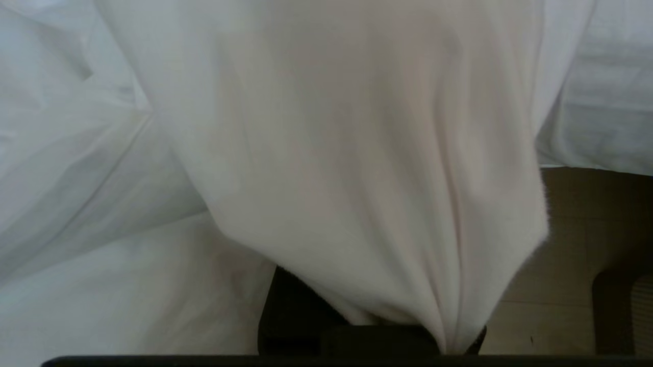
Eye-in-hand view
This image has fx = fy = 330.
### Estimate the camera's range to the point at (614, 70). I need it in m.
0.285m

